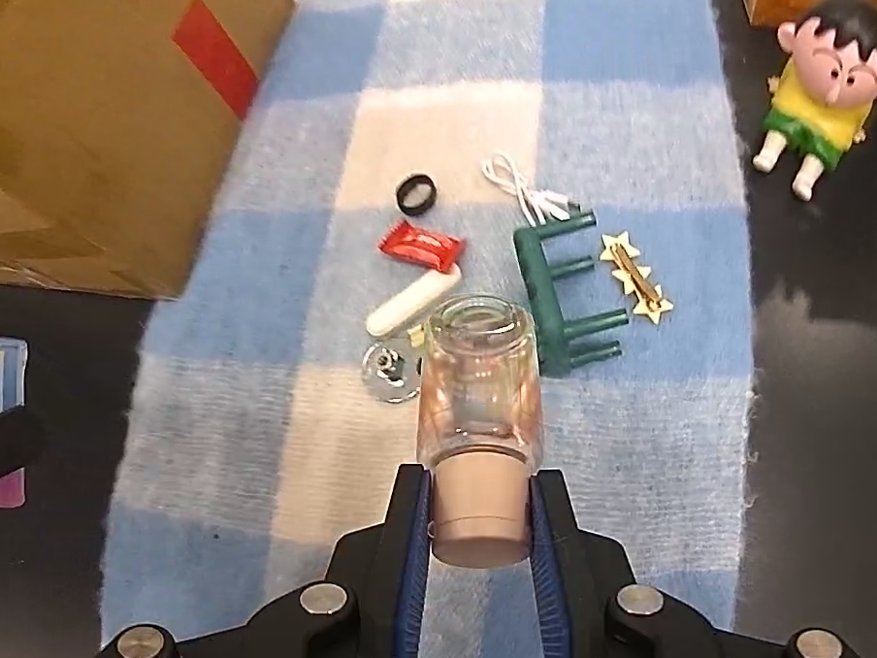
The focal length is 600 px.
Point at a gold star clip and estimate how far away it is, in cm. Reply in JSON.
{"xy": [633, 282], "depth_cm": 32.8}
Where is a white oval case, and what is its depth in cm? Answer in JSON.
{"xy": [415, 299], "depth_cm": 34.3}
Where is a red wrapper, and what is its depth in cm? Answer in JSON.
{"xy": [420, 246], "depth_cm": 34.4}
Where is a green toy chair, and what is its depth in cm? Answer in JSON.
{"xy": [538, 288], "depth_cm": 27.4}
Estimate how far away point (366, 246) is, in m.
0.366
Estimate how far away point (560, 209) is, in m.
0.347
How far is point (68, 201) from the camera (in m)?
0.266
